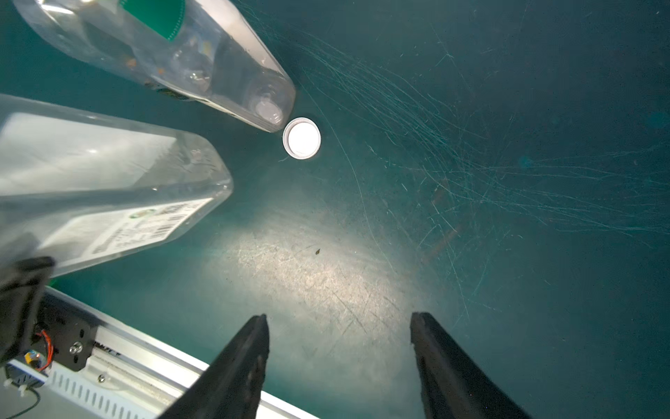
Q: how far forward must the claw go to be level with the white bottle cap
I need it in m. Round it. Answer in JSON.
A: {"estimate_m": 0.20}
Q: how much to nudge the hand left or right for the white bottle cap
I need it in m. Round it. Answer in JSON. Use signs: + is left.
A: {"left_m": 0.04}
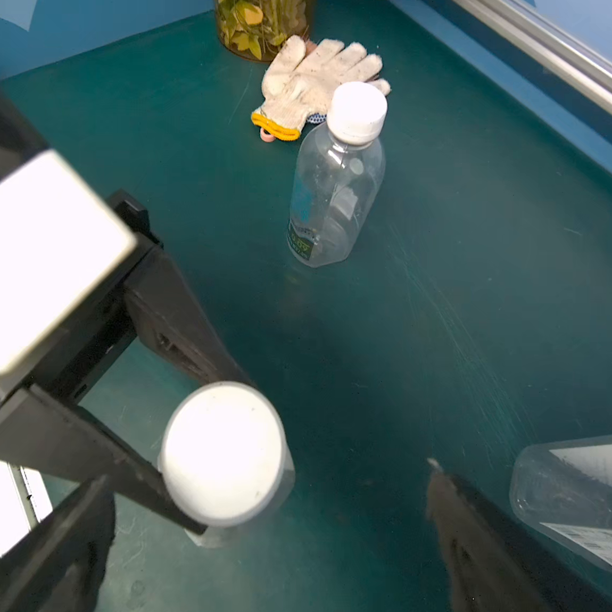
Q: how far forward must the claw go to be level with the white cap seen at (x=356, y=115)
I need it in m. Round it. Answer in JSON.
A: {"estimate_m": 0.21}
Q: how much to nudge the hand left or right for the bottle seen at (x=338, y=171)
I need it in m. Round it. Answer in JSON. Positive means left.
A: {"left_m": -0.05}
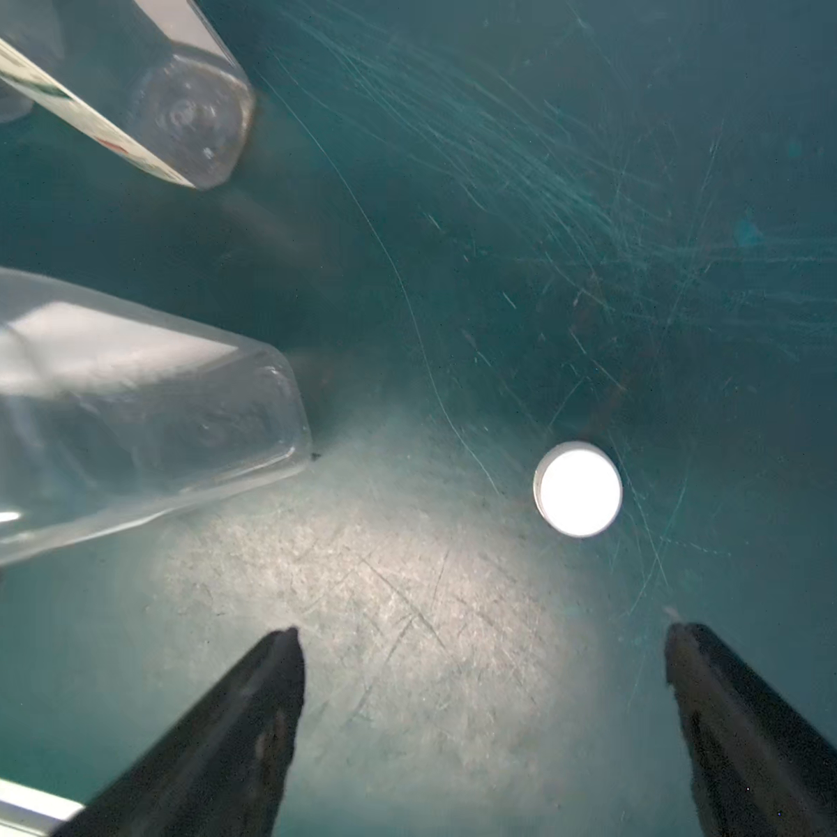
Q: how far forward must the claw go to be level with the white bottle cap seen at (x=576, y=483)
I need it in m. Round it. Answer in JSON.
A: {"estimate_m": 0.12}
Q: how much to nudge the hand left or right for the white bottle cap seen at (x=576, y=483)
I need it in m. Round it. Answer in JSON. Positive means left.
A: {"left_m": -0.04}
